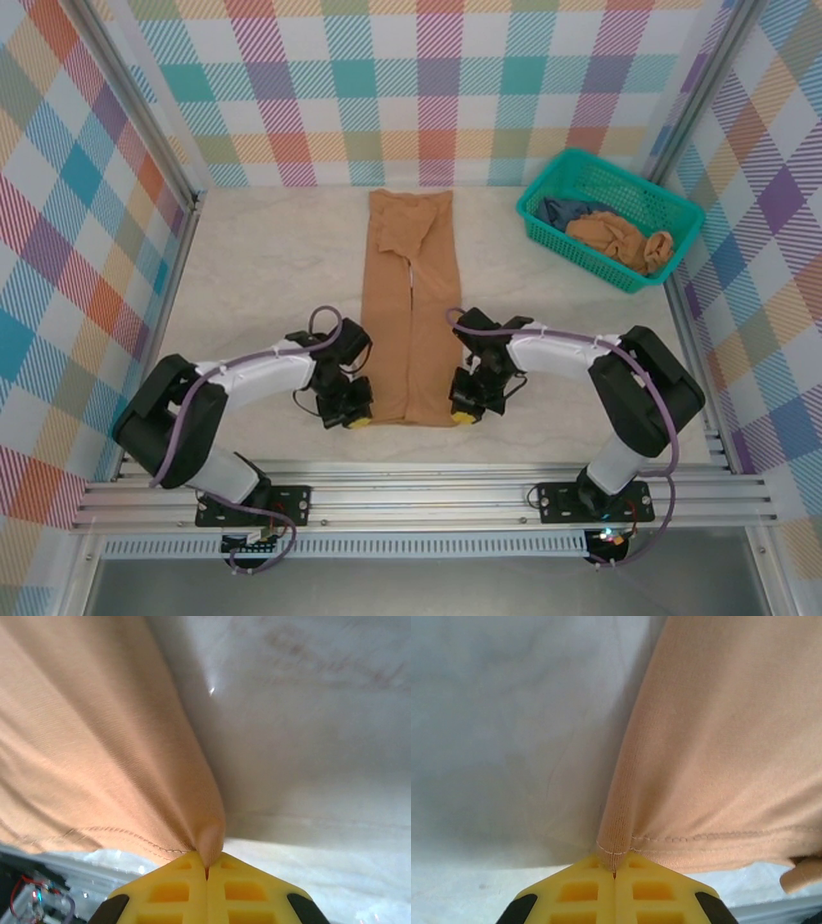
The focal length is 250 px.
The point at (x=505, y=782) is at a depth of 6.3 centimeters.
The hem at (x=613, y=859) is at a depth of 8.0 centimeters.
The point at (x=503, y=842) is at a depth of 7.7 centimeters.
